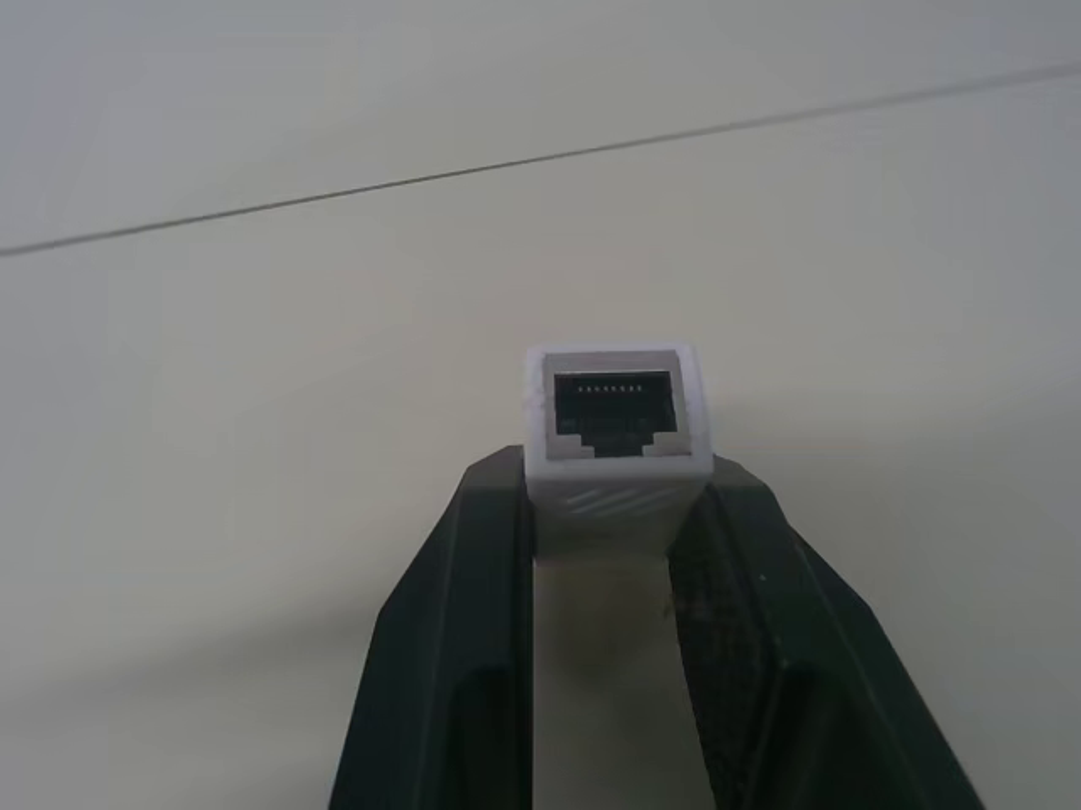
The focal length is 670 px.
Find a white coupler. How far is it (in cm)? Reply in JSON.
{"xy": [612, 407], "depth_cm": 7.7}
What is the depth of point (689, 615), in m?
0.08
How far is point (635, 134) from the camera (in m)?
0.17
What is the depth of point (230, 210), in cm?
16.6
